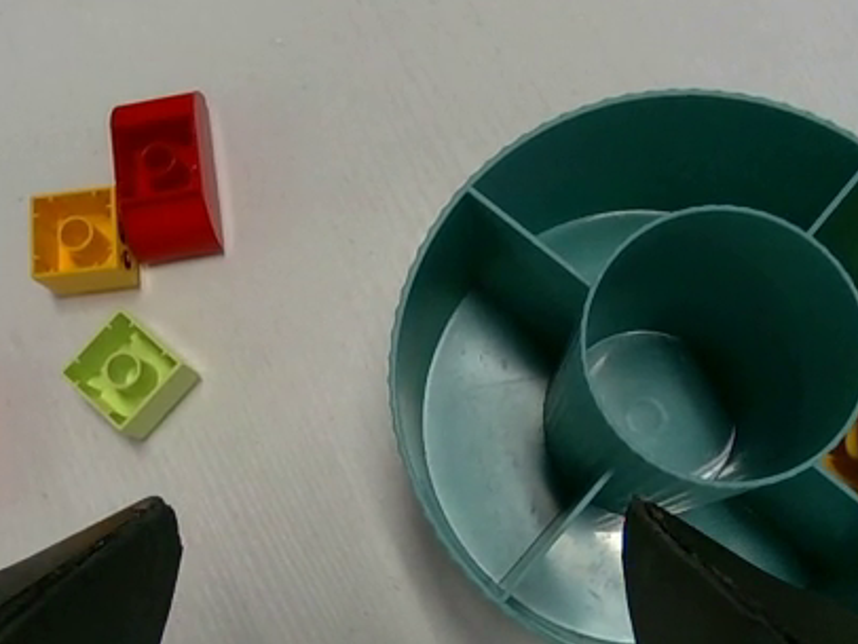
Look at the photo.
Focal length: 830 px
If the green lego at <125, 372> were shoved to the left across the picture, would it head toward the middle or the edge?
Answer: the edge
Which direction, left or right, do you sweep the green lego at <125, 372> to get it farther from the gripper, as the camera sees it?
Answer: left
